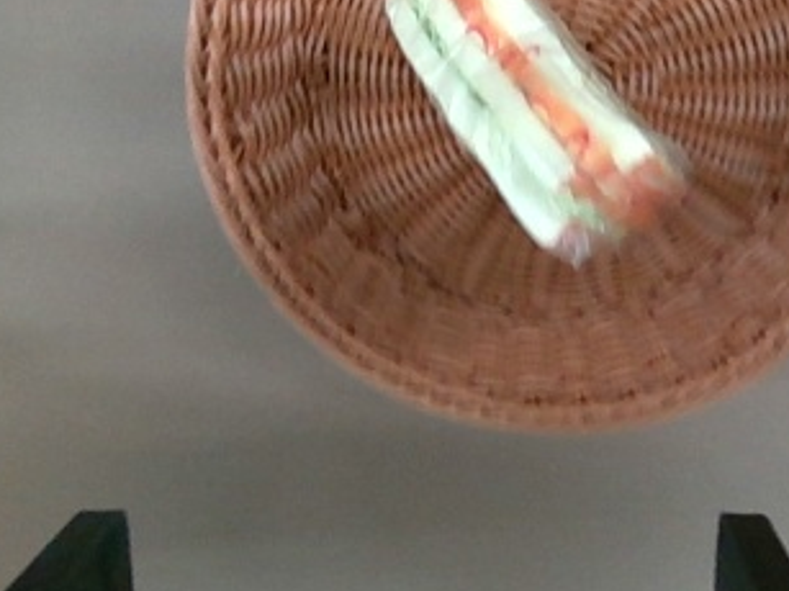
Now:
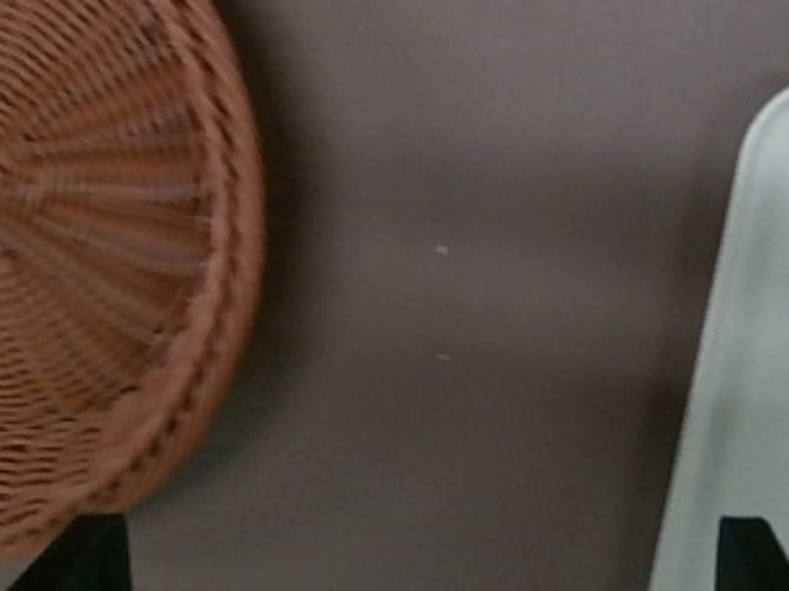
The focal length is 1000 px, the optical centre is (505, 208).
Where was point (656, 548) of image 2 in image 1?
out of view
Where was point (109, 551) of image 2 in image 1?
on the gripper
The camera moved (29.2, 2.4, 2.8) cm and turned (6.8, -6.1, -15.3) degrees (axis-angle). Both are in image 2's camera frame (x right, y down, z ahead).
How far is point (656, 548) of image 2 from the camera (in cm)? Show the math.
Match in image 1: out of view, so can't triangulate
Depth by eye ≈ 38.9 cm
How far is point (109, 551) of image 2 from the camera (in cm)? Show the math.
Match in image 1: it moves with the camera, so can't triangulate
Depth by eye ≈ 14.2 cm
